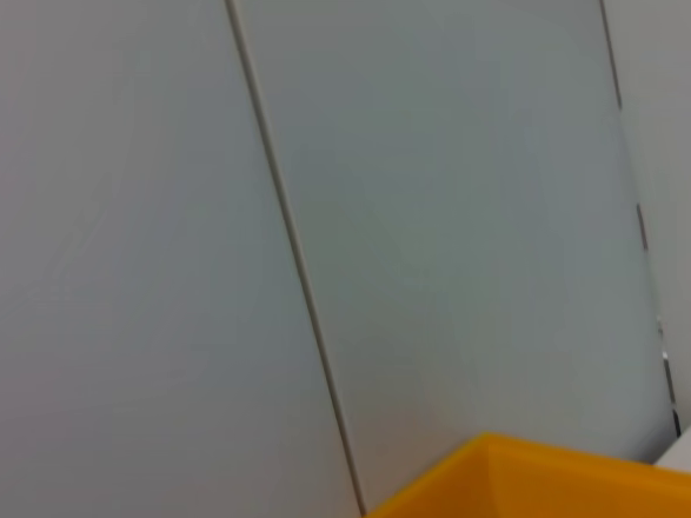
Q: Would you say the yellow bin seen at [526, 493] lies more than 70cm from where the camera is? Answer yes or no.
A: no
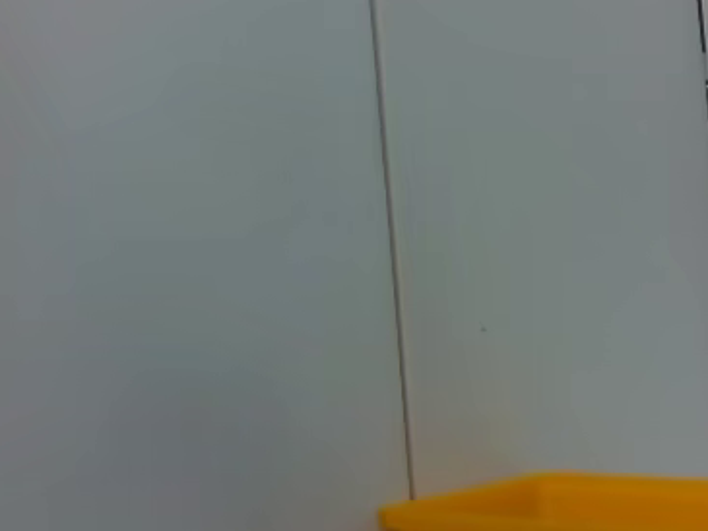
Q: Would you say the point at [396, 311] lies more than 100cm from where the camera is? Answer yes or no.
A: no
